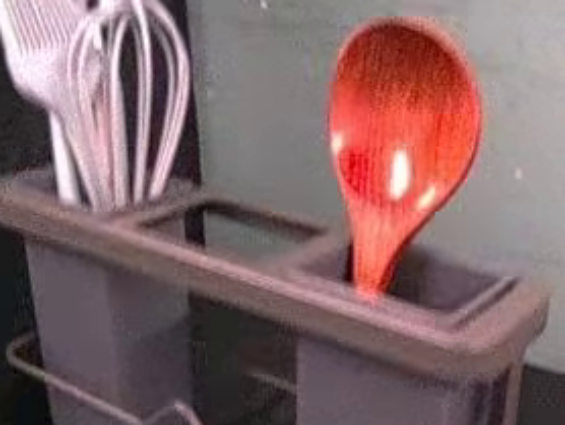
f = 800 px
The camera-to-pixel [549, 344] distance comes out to 83.4 cm.
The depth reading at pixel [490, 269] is 26.5 cm.
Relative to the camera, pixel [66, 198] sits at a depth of 35.4 cm.
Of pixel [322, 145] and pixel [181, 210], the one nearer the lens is pixel [181, 210].
